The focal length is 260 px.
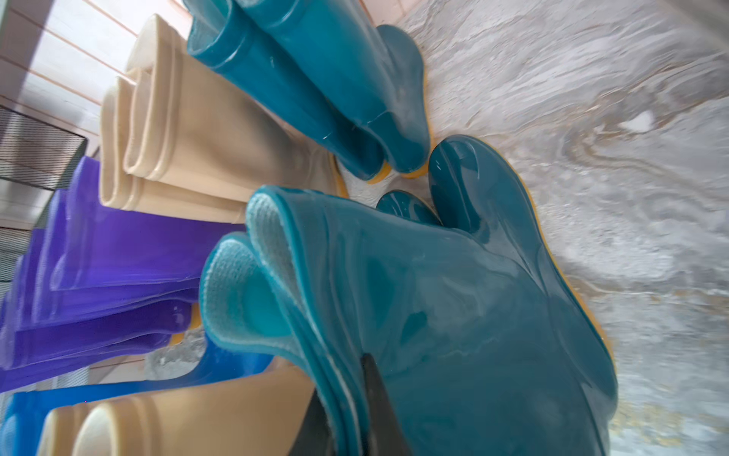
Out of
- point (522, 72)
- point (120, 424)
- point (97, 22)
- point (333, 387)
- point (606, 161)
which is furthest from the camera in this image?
point (97, 22)

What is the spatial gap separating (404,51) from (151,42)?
293 mm

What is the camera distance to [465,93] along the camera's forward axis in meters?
0.34

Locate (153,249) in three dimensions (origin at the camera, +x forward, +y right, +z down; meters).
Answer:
(0.310, -0.239, 0.028)

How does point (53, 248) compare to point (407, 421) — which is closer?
point (407, 421)

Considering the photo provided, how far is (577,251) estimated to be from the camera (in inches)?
9.52

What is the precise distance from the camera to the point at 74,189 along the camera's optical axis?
290mm

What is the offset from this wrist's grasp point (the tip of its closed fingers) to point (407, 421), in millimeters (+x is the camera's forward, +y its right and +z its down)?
(30, 28, 39)

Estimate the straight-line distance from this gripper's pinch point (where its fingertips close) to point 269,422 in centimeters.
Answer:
10.4

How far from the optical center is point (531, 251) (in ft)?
0.80

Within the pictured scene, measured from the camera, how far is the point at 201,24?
16.8 cm

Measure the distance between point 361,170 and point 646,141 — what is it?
0.28 m

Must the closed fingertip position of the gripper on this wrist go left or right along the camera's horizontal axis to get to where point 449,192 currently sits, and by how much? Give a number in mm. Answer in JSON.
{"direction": "right", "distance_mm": 109}

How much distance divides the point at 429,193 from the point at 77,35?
0.53 metres

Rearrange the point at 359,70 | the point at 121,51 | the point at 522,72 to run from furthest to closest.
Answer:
the point at 121,51
the point at 522,72
the point at 359,70

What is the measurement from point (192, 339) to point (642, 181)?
0.78 metres

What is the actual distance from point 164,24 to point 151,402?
27.9 cm

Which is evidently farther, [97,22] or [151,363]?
[151,363]

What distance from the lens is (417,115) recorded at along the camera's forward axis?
0.31 metres

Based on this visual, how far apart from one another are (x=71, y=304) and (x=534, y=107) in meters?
0.59

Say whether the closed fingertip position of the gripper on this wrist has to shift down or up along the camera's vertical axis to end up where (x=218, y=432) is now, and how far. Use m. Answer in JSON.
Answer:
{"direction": "down", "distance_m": 0.056}

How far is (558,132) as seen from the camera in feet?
0.88

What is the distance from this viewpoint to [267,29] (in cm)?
15.1

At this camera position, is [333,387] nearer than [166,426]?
Yes

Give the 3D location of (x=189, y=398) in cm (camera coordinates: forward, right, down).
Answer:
(14.7, -9.2, 9.4)

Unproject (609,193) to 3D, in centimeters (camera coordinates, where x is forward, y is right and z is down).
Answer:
(23.7, 24.3, -2.7)

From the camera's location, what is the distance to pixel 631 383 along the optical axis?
0.21 meters
